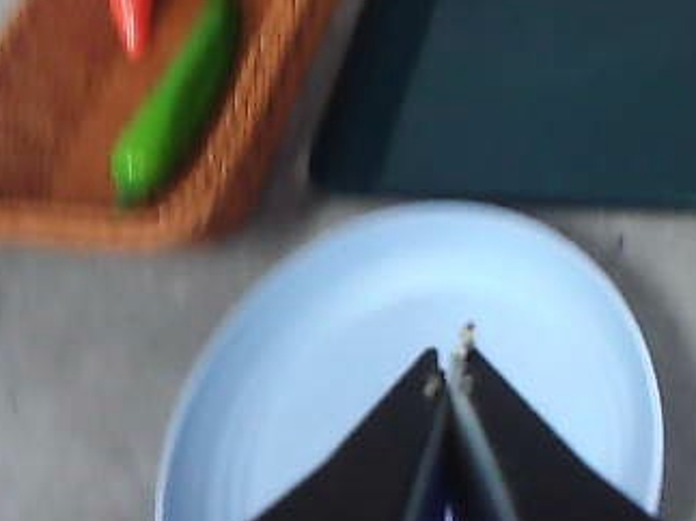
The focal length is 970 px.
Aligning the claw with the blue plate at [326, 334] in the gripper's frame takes 5.3 cm left and 13.9 cm down.
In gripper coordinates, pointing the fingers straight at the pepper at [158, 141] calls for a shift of 14.0 cm left and 7.7 cm down.
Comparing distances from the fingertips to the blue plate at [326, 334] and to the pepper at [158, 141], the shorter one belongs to the blue plate.
